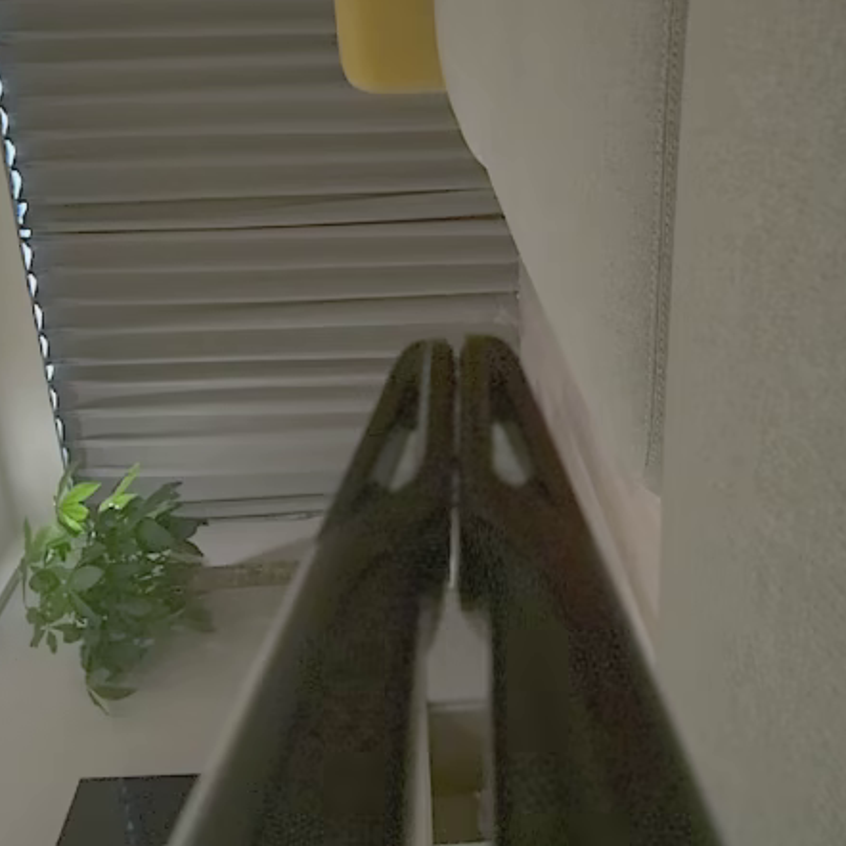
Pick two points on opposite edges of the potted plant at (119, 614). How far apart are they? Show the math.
Actual size ~ 68.8 cm
Opposite edges: (103, 499), (130, 692)
Size in the image = sqrt((130 - 103)**2 + (692 - 499)**2) = 195 px
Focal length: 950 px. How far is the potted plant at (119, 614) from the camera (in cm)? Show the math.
Depth = focal length * actual size / size in the image = 950 * 68.8 / 195 = 335.2 cm
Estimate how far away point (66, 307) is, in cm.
383.9
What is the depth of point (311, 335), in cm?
393.2
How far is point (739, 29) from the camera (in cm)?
30.0
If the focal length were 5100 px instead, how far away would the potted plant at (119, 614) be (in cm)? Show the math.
Depth = focal length * actual size / size in the image = 5100 * 68.8 / 195 = 1799.4 cm
